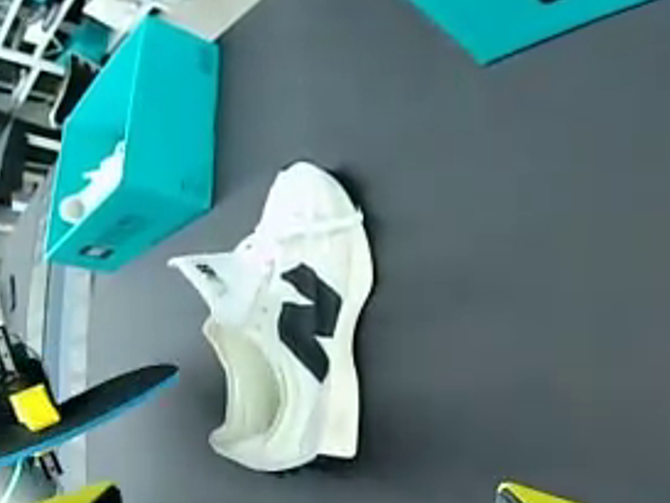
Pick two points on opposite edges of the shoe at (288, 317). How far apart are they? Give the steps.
True size ≈ 14.3 cm
Opposite edges: (206, 336), (364, 301)
Apparent size = √((364 − 206)² + (336 − 301)²) = 162 px
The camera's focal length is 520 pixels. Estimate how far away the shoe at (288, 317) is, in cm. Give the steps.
Depth = focal length × true size / apparent size = 520 × 14.3 / 162 = 45.9 cm
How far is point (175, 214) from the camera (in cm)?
70.5
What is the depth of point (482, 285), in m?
0.382
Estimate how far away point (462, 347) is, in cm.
38.9
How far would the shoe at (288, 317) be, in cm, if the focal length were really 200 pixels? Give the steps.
Depth = focal length × true size / apparent size = 200 × 14.3 / 162 = 17.7 cm
